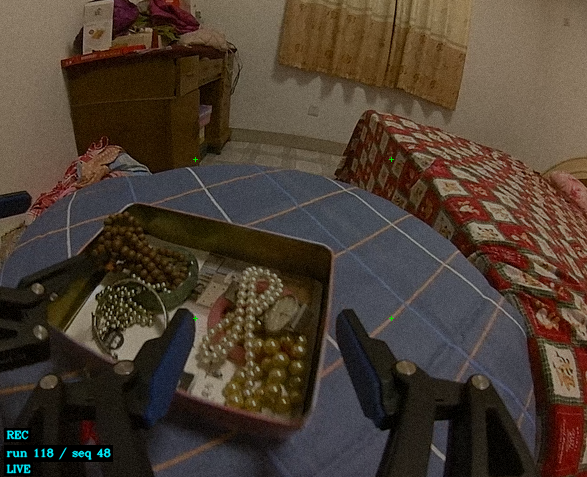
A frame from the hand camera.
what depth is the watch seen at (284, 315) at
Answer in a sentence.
The image puts the watch seen at (284, 315) at a depth of 0.182 meters.
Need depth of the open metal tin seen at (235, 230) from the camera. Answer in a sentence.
From the viewpoint of this photo, the open metal tin seen at (235, 230) is 0.235 meters away.
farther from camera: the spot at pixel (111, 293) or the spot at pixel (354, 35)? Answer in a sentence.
From the camera's viewpoint, the farther of the spot at pixel (111, 293) and the spot at pixel (354, 35) is the spot at pixel (354, 35).
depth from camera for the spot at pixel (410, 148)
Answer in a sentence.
From the viewpoint of this photo, the spot at pixel (410, 148) is 0.765 meters away.
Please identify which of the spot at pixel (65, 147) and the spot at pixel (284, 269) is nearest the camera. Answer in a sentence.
Of the spot at pixel (65, 147) and the spot at pixel (284, 269), the one in front from the camera's view is the spot at pixel (284, 269).
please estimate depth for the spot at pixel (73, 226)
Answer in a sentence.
The range from the camera to the spot at pixel (73, 226) is 0.240 meters.
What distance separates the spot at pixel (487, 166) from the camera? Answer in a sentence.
Relative to the camera, the spot at pixel (487, 166) sits at a depth of 0.890 meters.
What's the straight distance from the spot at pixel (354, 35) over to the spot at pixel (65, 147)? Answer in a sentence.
In the real scene, the spot at pixel (354, 35) and the spot at pixel (65, 147) are separated by 1.991 meters, point to point.
